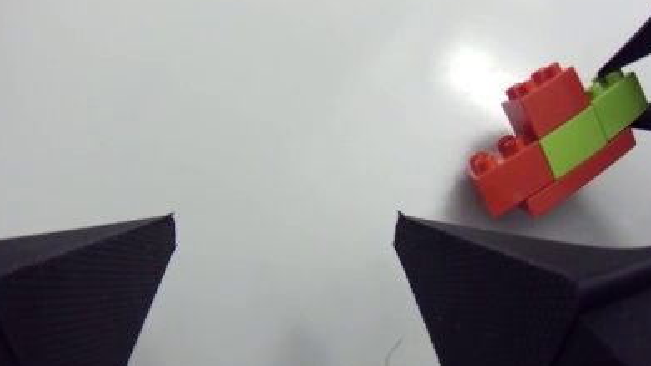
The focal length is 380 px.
Compare the depth of the point at (501, 27) and the point at (593, 183). Which is farther? Answer: The point at (501, 27).
Let me know whether the point at (498, 82) is farther from the camera than 6 inches. Write 1 for yes and 0 for no. Answer: 1
I'm wondering how far the point at (7, 267) is from the point at (498, 82). Answer in inches. Answer: Approximately 8.7 inches.
Estimate the depth separation of the point at (232, 281) relative to the point at (7, 267). Answer in inches. Answer: Approximately 5.1 inches.
Which one is closer to the lens, the point at (245, 62) or the point at (353, 275), in this image? Answer: The point at (353, 275).
Distance from the point at (353, 275) to the point at (593, 183) in inches? Answer: Approximately 5.5 inches.
